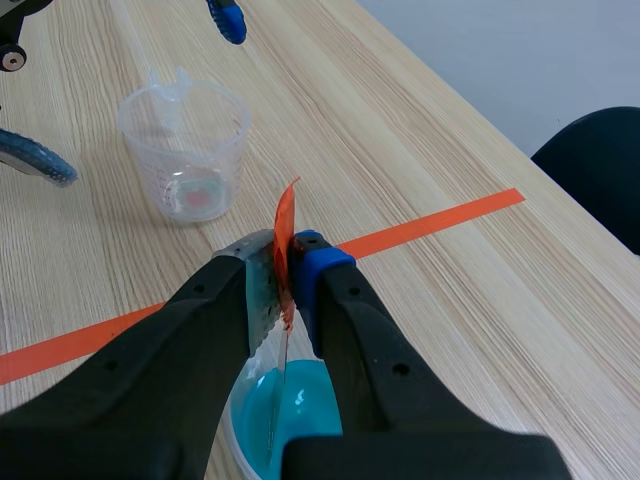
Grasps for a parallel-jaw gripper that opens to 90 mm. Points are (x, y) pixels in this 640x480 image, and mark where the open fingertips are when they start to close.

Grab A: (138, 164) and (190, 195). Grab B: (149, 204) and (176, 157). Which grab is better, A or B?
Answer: B

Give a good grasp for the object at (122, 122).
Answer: [[110, 138], [158, 140]]

